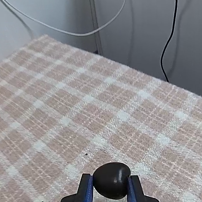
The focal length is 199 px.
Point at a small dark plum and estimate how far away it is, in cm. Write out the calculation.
Location: (111, 180)
Endpoints: (107, 198), (113, 162)
Span in the image = √((113 − 107)² + (198 − 162)²) = 36 px
Actual span ≈ 2.3 cm
Distance = focal length × actual span / span in the image = 199 × 2.3 / 36 = 12.7 cm
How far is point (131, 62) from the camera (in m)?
0.49
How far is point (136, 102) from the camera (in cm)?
21.1
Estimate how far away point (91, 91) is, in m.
0.23
